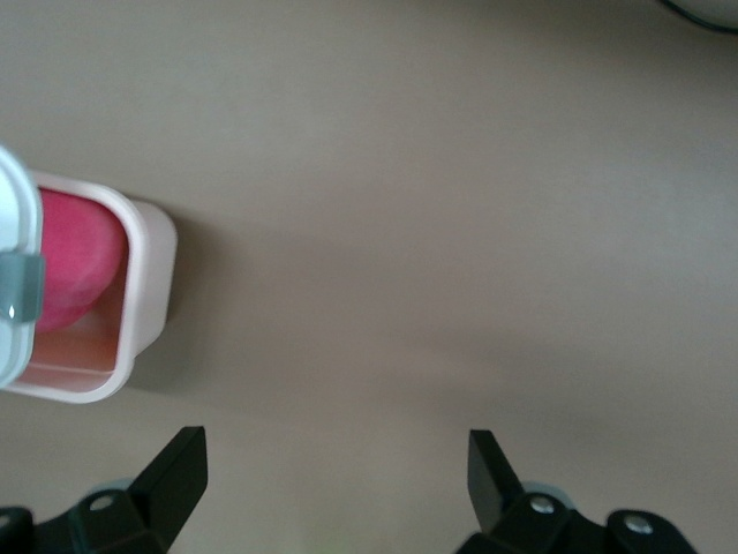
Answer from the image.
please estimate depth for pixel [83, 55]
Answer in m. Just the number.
0.557
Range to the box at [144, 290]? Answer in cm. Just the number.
48.4
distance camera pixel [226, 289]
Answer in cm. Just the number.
60.5
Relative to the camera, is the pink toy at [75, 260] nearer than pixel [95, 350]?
yes
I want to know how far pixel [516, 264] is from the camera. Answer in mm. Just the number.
593
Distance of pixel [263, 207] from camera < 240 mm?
no
